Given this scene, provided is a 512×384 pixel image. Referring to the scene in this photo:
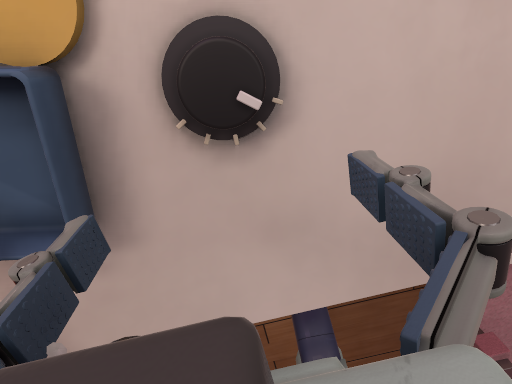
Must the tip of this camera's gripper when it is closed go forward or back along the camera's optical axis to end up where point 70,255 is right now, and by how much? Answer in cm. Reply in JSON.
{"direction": "back", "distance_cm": 3.0}

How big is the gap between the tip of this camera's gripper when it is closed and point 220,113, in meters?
0.107

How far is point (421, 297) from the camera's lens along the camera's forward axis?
2.98 inches

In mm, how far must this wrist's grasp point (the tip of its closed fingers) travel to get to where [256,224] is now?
177

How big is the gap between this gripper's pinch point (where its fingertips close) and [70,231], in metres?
0.077

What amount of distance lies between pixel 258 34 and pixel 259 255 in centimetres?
23.0

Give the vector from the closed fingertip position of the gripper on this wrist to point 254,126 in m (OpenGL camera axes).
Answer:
(0.015, 0.066, -0.112)

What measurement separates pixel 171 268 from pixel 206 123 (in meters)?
0.187

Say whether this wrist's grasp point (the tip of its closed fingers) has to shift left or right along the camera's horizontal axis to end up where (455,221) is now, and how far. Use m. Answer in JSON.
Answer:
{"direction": "right", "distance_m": 0.079}

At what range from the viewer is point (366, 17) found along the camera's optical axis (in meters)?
0.268

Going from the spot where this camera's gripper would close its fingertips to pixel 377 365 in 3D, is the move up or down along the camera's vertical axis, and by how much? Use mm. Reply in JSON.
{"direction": "down", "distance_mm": 20}

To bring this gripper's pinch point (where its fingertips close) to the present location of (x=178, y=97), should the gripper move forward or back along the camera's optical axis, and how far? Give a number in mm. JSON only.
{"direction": "forward", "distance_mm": 95}

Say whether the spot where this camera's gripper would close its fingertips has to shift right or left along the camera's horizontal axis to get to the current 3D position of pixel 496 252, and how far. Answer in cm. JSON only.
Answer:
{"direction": "right", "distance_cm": 8.7}

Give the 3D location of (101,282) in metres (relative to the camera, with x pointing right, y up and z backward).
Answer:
(-0.178, -0.104, -0.359)

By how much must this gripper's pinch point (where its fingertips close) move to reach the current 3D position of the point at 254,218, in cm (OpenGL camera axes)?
(1.5, -2.3, -17.0)

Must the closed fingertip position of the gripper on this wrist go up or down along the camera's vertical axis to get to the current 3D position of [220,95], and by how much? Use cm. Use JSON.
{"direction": "up", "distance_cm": 8.2}

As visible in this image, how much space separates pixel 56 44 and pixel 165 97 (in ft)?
0.292

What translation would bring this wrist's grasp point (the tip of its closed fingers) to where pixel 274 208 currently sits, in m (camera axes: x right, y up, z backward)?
(0.037, -0.012, -0.167)

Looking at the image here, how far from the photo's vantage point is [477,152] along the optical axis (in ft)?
1.091

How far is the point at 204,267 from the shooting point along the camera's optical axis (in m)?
0.363
